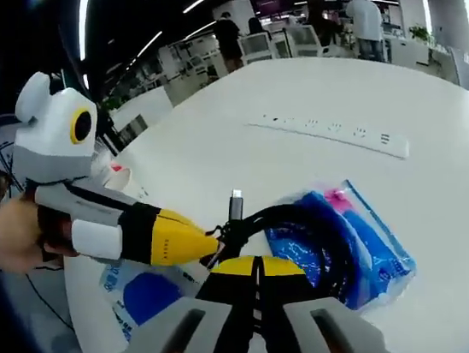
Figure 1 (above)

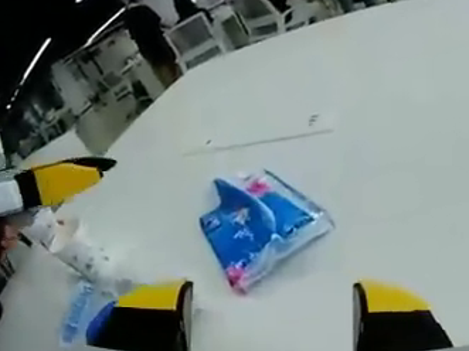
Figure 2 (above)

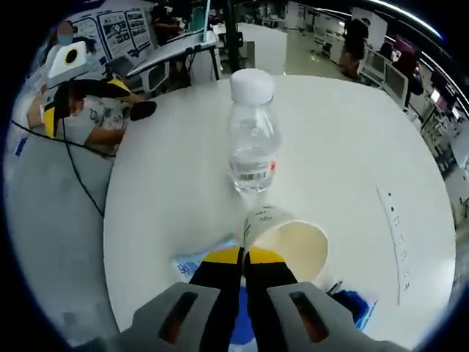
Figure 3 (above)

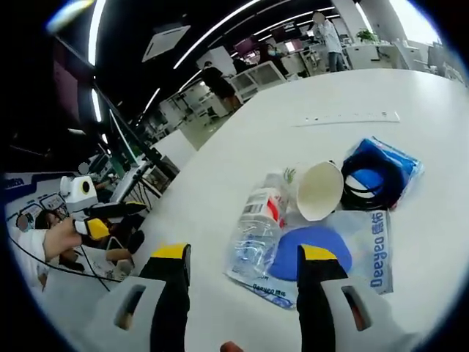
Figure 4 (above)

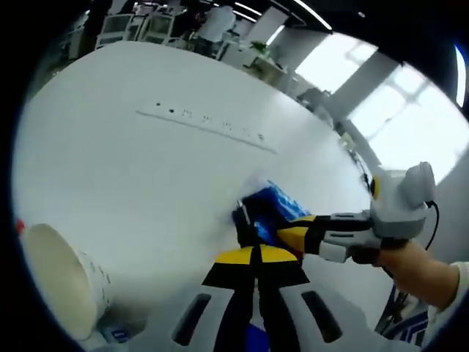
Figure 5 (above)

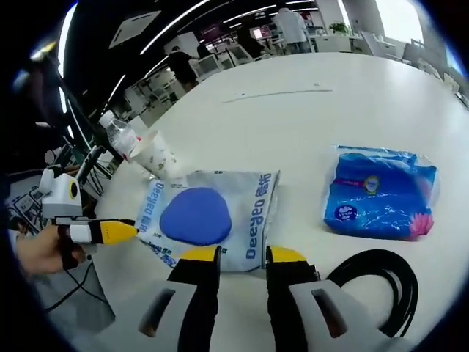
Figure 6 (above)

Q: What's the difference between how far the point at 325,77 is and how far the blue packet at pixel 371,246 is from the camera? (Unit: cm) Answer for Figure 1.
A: 29.9 cm
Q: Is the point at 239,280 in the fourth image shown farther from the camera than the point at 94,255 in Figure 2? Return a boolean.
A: false
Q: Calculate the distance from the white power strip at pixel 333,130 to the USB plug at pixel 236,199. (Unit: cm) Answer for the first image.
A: 20.3 cm
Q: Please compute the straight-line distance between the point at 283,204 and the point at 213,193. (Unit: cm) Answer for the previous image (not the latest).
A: 10.2 cm
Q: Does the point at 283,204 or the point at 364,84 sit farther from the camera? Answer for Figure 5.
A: the point at 364,84
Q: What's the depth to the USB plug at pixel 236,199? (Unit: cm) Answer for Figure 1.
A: 14.1 cm
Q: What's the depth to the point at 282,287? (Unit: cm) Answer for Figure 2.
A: 24.0 cm
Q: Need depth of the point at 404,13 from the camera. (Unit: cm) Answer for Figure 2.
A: 56.7 cm
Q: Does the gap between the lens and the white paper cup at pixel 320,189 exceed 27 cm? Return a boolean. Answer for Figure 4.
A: false
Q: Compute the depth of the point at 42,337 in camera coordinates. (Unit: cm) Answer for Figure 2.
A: 34.9 cm
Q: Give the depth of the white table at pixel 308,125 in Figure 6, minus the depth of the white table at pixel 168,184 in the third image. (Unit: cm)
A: -4.0 cm
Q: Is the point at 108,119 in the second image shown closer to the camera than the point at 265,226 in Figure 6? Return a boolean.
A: false
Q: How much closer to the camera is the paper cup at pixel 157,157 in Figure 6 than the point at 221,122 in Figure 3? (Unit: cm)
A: 9.3 cm
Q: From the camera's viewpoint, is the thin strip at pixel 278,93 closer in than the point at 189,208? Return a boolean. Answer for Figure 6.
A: false
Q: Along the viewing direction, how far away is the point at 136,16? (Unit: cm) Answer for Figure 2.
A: 307.3 cm
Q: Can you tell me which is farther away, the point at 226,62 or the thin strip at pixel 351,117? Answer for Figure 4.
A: the point at 226,62
